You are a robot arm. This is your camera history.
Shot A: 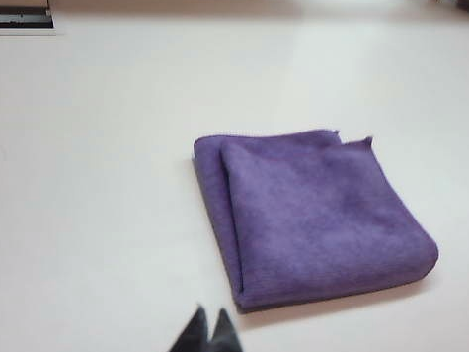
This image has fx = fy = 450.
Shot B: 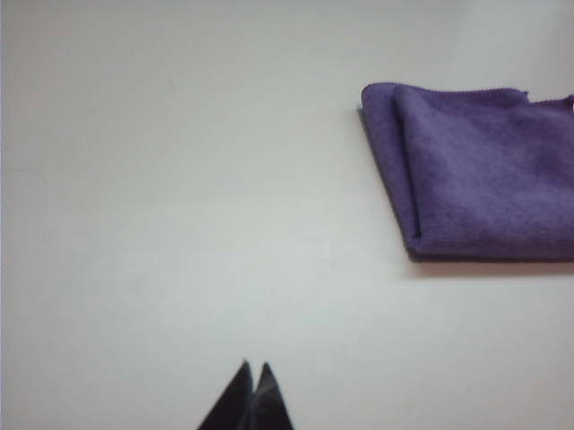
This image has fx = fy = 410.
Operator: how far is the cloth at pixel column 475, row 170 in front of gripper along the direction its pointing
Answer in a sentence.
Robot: The cloth at pixel column 475, row 170 lies ahead of the gripper tips, along the gripper axis, by 0.181 meters.
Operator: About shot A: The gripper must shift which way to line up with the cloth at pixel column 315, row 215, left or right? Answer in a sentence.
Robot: For alignment with the cloth at pixel column 315, row 215, the direction of travel is right.
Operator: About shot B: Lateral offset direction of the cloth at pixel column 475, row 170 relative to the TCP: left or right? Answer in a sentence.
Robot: Horizontally, the cloth at pixel column 475, row 170 is offset from the gripper to the right.
